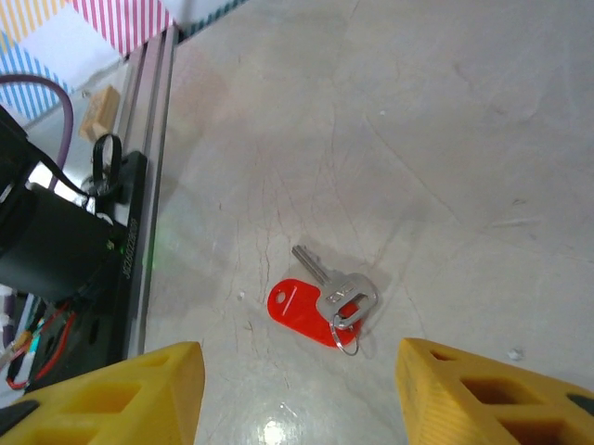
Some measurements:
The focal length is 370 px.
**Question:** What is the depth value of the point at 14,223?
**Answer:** It's 18.6 centimetres away.

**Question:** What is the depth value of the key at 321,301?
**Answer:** It's 16.2 centimetres away.

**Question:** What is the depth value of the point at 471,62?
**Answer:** It's 19.4 centimetres away.

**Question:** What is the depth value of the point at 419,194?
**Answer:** It's 17.1 centimetres away.

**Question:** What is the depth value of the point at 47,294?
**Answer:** It's 21.4 centimetres away.

